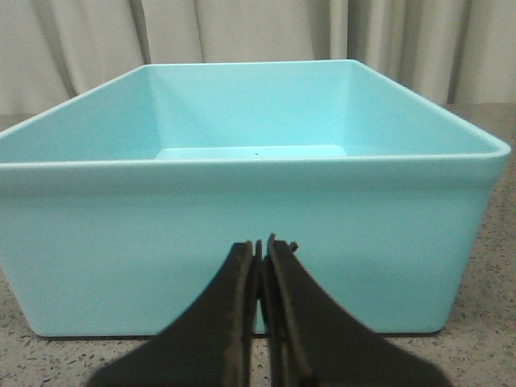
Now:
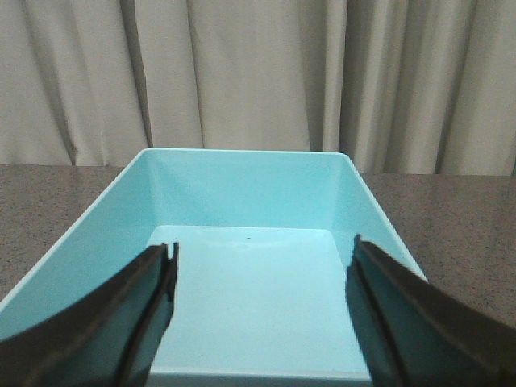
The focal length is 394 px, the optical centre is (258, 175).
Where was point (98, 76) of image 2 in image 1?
[96, 14]
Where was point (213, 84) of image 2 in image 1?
[213, 19]
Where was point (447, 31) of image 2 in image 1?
out of view
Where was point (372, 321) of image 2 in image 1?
on the gripper
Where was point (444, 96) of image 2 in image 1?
[454, 19]
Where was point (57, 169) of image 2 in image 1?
hidden
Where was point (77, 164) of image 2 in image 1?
hidden
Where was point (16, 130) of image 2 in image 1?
[17, 78]
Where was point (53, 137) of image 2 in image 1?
[55, 83]
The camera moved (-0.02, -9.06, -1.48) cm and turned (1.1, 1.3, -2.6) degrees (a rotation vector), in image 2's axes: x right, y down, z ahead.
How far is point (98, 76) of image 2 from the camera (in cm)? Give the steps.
Same point in image 1: (96, 14)
Lens distortion: small
Without the rotation = (96, 14) rotated by (-1.1, -1.3, 2.6) degrees = (94, 14)
Parallax in y = 14 - 76 = -62 px
Pixels from centre = 14 - 175 = -161 px
Depth = (focal length * move down - pixels from centre * move ahead) / parallax = (394 * (-9.06) - (-161) * (-1.48)) / (-62) = (-3569.64 - 238.28) / (-62) = -3807.92 / (-62) = 61.4 cm
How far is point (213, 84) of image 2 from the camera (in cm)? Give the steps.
Same point in image 1: (213, 19)
Lens distortion: small
Without the rotation = (213, 19) rotated by (-1.1, -1.3, 2.6) degrees = (211, 25)
Parallax in y = 25 - 84 = -59 px
Pixels from centre = 25 - 175 = -150 px
Depth = (focal length * move down - pixels from centre * move ahead) / parallax = (394 * (-9.06) - (-150) * (-1.48)) / (-59) = (-3569.64 - 222) / (-59) = -3791.64 / (-59) = 64.3 cm
